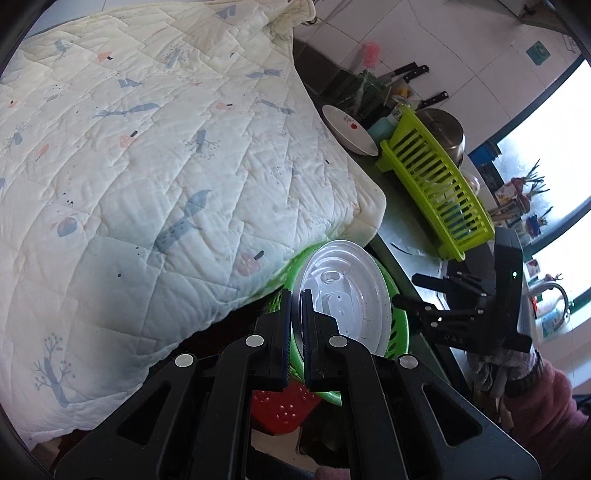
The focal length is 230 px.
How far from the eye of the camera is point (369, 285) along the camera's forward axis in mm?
153

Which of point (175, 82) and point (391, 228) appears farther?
point (391, 228)

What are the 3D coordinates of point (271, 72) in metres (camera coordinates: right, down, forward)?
(-0.058, -0.376, 0.413)

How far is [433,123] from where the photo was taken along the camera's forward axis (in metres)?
0.453

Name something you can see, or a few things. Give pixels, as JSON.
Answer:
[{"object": "clear plastic lid", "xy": [343, 291]}]

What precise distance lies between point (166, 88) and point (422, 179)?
23.29 inches

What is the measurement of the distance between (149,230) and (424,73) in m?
0.927

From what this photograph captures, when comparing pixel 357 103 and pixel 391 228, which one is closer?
pixel 391 228

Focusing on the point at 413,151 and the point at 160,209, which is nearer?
the point at 160,209

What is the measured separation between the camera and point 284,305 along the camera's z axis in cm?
10.7

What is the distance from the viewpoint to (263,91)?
0.401m

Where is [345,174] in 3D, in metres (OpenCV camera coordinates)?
(0.093, -0.125, 0.421)

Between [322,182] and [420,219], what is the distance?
38.1 cm

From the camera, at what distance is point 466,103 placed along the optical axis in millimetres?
528

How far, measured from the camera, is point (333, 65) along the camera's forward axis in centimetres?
55.0

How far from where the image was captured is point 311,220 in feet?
0.999

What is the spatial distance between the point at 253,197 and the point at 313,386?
0.233 m

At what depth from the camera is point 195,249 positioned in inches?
7.78
